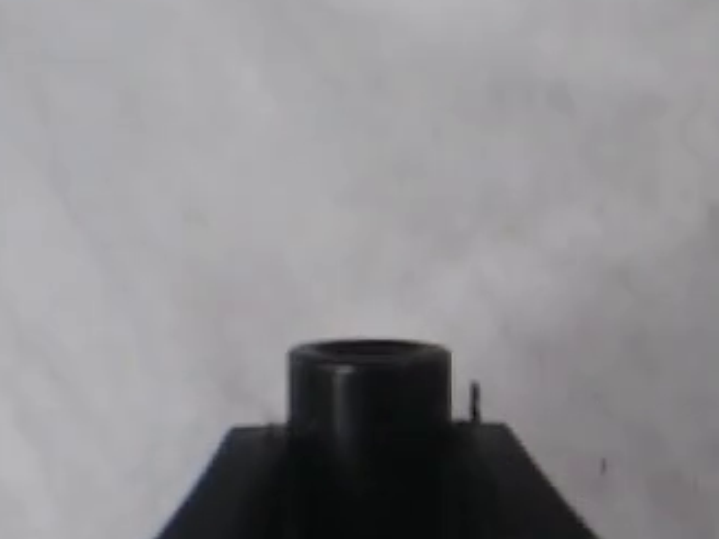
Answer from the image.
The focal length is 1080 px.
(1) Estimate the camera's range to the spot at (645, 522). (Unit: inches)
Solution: 9.1 in.
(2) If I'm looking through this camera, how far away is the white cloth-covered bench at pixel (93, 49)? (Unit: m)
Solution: 0.225 m.
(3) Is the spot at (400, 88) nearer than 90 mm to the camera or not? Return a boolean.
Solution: False
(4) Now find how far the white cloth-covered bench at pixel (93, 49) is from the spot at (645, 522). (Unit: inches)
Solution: 6.0 in.
